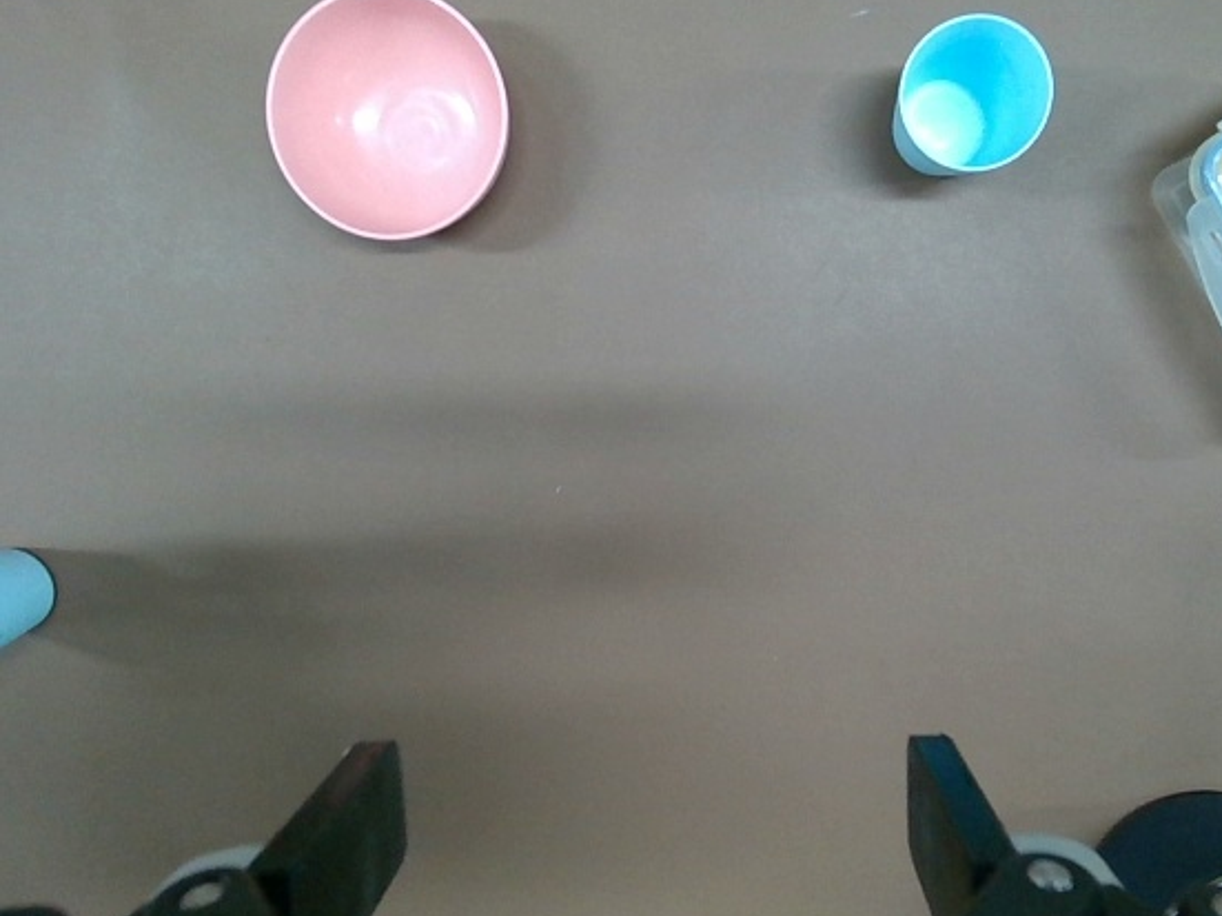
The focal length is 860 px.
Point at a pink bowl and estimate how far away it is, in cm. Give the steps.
Position in the image: (389, 112)
Opposite edges: (267, 112), (508, 112)
Apparent size = 508 − 267 = 241 px
True size ≈ 13.3 cm
Distance from the camera = focal length × true size / apparent size = 860 × 13.3 / 241 = 47.5 cm
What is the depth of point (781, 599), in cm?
55.1
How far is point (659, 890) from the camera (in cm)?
58.5
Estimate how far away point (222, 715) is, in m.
0.58
